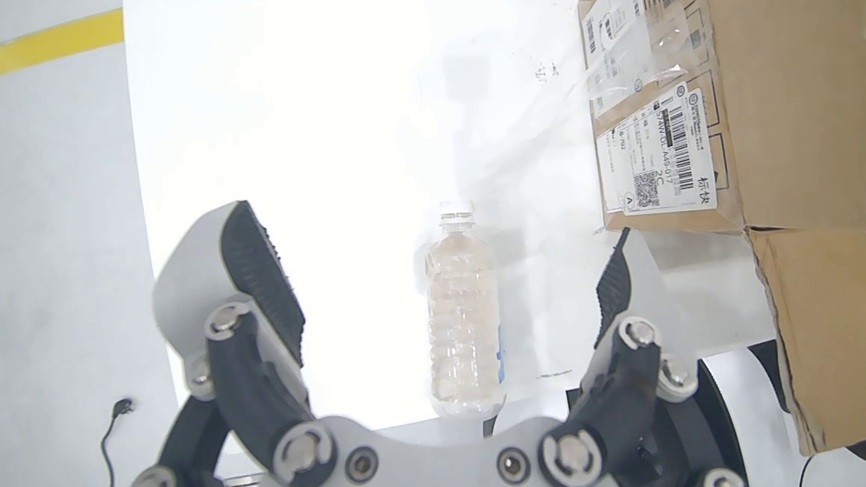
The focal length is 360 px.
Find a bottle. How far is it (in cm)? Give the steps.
Location: (459, 263)
Opposite edges: (460, 200), (468, 417)
Apparent size = sqrt((468 - 460)**2 + (417 - 200)**2) = 217 px
Actual size ~ 17.0 cm
Depth = focal length * actual size / apparent size = 360 * 17.0 / 217 = 28.2 cm
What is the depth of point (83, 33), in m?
0.337
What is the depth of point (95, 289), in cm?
33.0
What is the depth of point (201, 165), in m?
0.336
